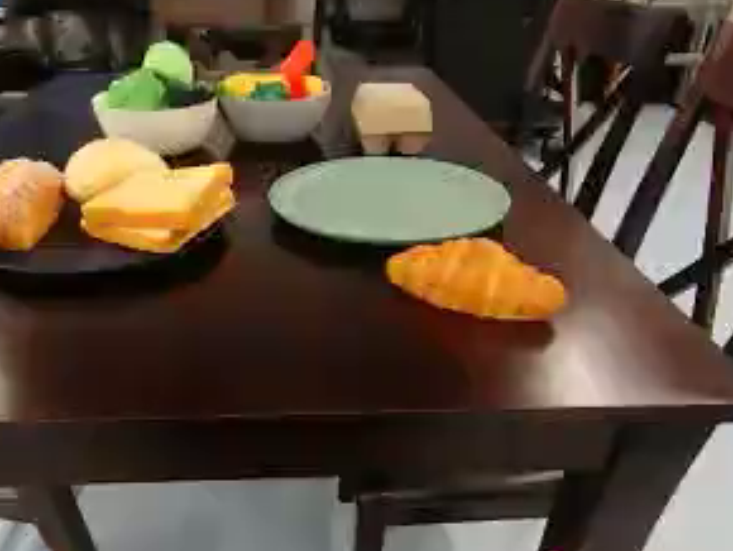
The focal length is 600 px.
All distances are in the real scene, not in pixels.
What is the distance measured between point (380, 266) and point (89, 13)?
3.058 m

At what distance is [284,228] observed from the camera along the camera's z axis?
642 mm

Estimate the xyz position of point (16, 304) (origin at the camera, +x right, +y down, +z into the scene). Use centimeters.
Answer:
(-28.6, 2.2, 47.7)

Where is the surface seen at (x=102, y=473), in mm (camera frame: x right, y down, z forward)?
(-179, 131, 375)

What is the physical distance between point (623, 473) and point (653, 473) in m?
0.023

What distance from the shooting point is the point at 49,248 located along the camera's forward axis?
1.841 ft

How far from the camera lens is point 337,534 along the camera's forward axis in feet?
3.677

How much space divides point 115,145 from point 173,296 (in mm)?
246

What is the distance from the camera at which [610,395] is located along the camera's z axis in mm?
402

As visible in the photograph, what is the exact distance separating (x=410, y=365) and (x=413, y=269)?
106mm

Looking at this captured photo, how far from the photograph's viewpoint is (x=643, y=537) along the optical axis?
0.486 m

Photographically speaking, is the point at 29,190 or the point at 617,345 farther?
the point at 29,190

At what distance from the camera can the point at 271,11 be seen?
139.0 cm

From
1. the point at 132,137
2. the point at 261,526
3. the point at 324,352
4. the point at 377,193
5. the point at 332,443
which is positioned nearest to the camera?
the point at 332,443

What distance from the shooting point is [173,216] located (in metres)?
0.553

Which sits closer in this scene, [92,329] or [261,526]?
[92,329]

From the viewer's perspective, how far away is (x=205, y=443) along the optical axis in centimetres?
37.4

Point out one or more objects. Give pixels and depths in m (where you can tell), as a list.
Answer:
- grey bowl (276, 120): 0.868 m
- dark plate (56, 266): 0.516 m
- yellow sandwich (157, 205): 0.561 m
- white bowl (157, 132)
- croissant (478, 281): 0.483 m
- green plate (387, 195): 0.719 m
